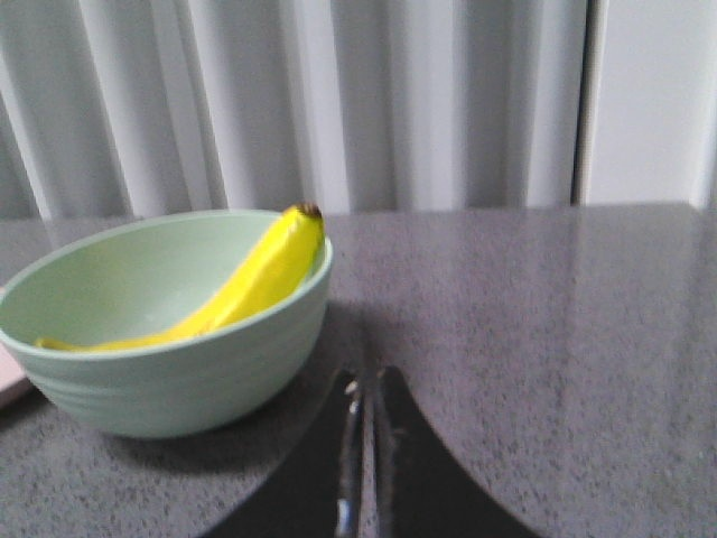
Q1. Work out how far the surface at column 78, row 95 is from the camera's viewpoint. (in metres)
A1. 0.703

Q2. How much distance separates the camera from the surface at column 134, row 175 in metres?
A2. 0.731

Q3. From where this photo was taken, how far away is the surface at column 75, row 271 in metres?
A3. 0.384

